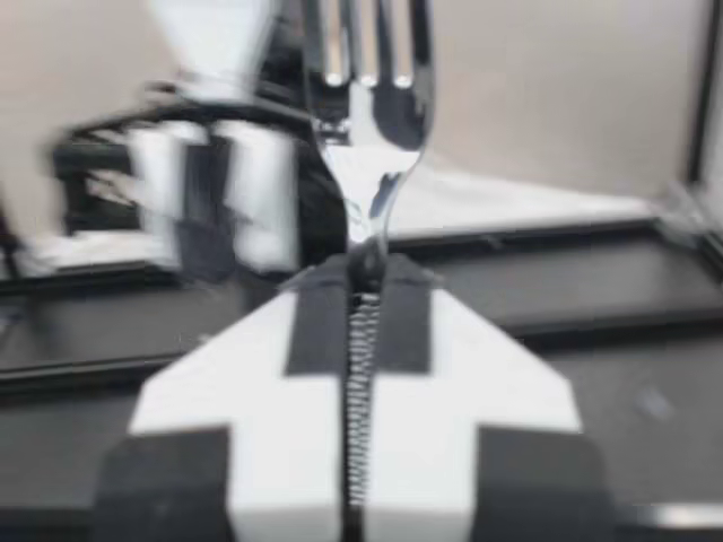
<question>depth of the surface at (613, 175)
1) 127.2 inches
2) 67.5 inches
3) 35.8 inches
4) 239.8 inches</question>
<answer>3</answer>
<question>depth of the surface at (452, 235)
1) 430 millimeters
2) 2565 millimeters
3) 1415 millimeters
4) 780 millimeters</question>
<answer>4</answer>
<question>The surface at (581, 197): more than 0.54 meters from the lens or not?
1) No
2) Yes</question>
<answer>2</answer>
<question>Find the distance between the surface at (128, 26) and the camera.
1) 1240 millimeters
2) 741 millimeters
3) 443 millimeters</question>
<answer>2</answer>
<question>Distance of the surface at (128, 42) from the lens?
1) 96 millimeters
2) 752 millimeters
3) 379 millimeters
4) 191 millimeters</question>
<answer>2</answer>
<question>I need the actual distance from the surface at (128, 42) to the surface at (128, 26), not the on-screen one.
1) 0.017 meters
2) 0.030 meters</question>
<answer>1</answer>
